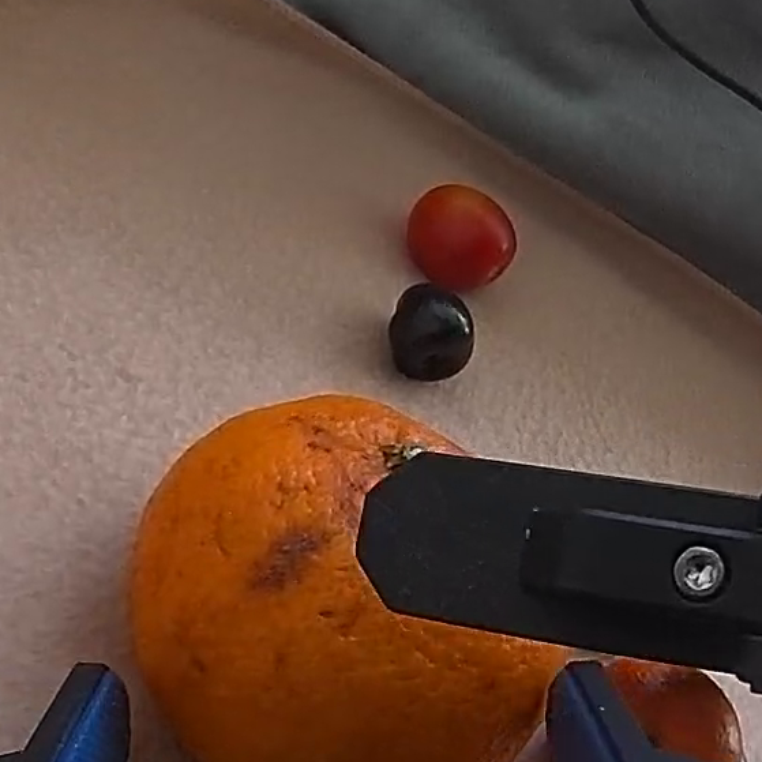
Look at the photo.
If a photographer sorted just the dark cherry at x=430, y=333 and the large orange at x=325, y=708 into near and far layers, would the large orange at x=325, y=708 go in the foreground or the background? the foreground
If a point cloud filter discards everything nearer than a cutoff distance, which of the dark cherry at x=430, y=333 or the large orange at x=325, y=708 could survive while the other is cut? the dark cherry
